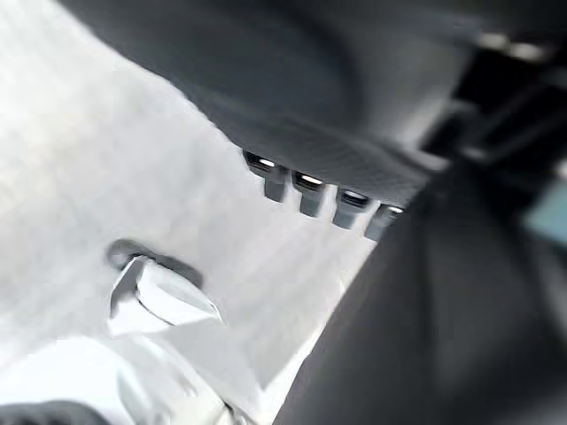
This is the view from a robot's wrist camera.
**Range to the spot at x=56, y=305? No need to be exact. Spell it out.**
nineteen inches

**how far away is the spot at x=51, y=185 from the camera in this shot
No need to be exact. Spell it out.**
nineteen inches

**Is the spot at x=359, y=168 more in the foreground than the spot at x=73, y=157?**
yes

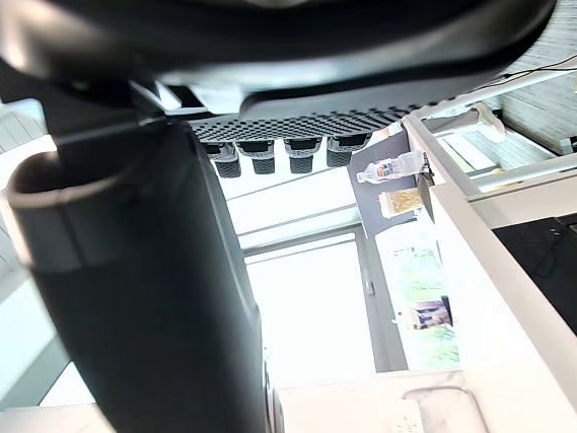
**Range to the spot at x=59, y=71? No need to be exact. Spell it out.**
two inches

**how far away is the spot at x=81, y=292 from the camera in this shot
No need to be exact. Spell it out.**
two inches

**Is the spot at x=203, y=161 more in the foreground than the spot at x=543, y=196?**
yes

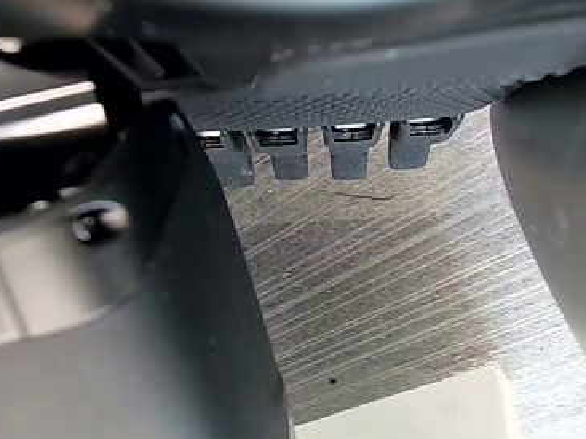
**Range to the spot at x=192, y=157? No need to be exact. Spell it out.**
three inches

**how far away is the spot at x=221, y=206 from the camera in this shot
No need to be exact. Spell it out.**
three inches

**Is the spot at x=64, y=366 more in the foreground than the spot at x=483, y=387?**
yes

